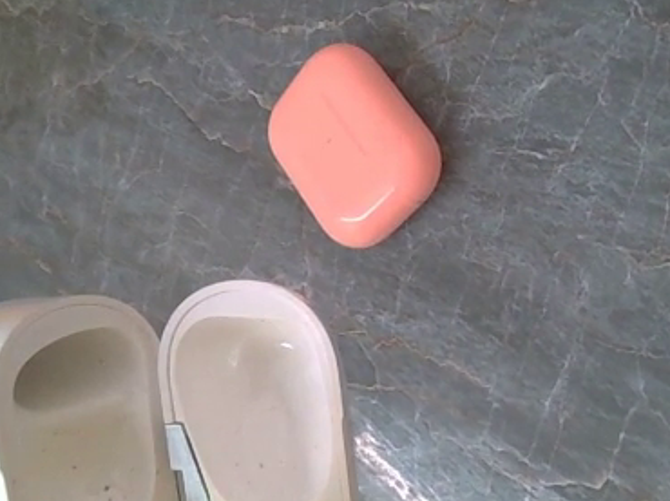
[request] I'd like to know the width of the pink case. Tell me briefly.
[reply] A gripper closing on the pink case needs an opening of about 44mm.
[request] The pink case is how far from the camera? Tell me briefly.
[reply] From where the picture was taken, the pink case is about 208mm away.
